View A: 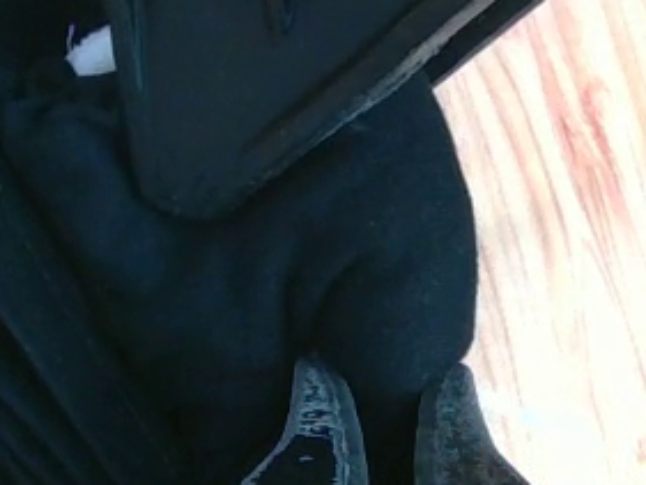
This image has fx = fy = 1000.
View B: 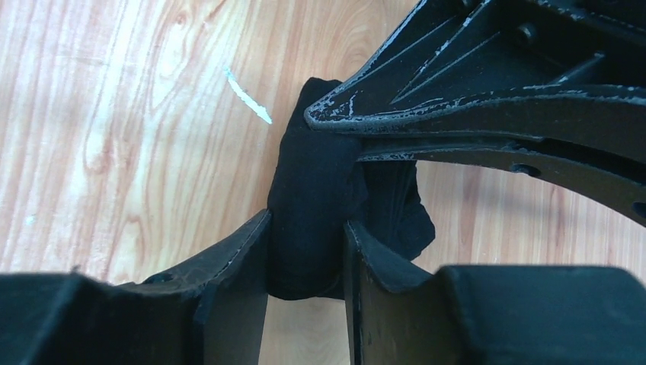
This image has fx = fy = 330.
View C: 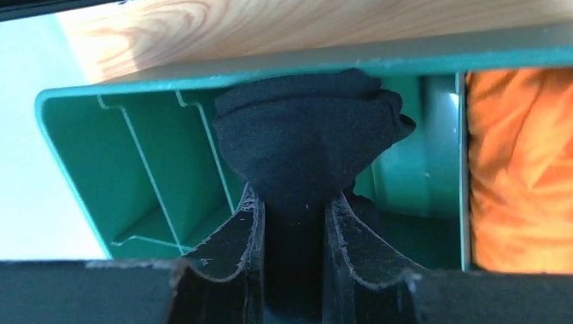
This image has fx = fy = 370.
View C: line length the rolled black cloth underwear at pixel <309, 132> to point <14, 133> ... 334 millimetres.
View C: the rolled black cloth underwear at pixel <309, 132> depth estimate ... 119 millimetres.
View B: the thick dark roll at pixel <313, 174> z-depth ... 126 millimetres.
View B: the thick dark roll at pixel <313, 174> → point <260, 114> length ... 54 millimetres.
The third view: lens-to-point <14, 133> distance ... 338 millimetres.
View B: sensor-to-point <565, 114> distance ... 82 millimetres.
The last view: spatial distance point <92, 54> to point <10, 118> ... 99 millimetres.
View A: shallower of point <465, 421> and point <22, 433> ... Point <465, 421>.
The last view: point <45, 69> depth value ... 356 millimetres.
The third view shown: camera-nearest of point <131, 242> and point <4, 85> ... Point <131, 242>.
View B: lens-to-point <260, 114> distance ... 162 millimetres.
